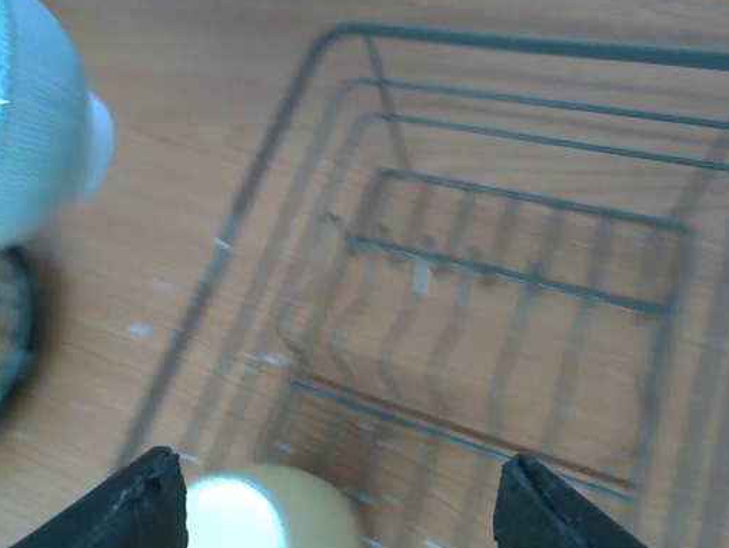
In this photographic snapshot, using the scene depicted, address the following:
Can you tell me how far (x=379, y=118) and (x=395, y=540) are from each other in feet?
0.982

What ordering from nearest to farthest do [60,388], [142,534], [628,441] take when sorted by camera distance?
[142,534], [628,441], [60,388]

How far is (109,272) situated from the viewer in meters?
0.439

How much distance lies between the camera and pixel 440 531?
0.319 m

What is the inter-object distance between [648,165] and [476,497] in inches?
9.50

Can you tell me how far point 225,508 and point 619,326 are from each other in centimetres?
24.9

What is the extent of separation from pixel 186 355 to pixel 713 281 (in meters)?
0.345

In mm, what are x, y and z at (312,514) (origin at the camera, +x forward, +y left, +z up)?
(246, 23, -107)

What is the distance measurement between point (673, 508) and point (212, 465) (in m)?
0.271

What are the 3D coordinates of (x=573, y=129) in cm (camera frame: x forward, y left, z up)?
(40.0, -14.7, 10.1)

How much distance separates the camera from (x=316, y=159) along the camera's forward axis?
1.436 feet

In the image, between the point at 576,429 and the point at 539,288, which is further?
the point at 539,288

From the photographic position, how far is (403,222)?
0.400 m

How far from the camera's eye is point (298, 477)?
0.869 ft

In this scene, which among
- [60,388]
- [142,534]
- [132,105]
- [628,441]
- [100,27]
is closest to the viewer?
[142,534]

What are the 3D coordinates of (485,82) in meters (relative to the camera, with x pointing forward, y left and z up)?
(0.432, -0.092, 0.146)

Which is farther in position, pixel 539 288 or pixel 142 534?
pixel 539 288

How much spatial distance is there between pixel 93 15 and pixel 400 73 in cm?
35.2

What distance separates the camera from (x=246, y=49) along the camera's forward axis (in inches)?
19.73

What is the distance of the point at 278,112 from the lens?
1.524ft

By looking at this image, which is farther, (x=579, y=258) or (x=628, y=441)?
(x=579, y=258)

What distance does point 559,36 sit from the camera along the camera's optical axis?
1.421ft

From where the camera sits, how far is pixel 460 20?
1.511ft
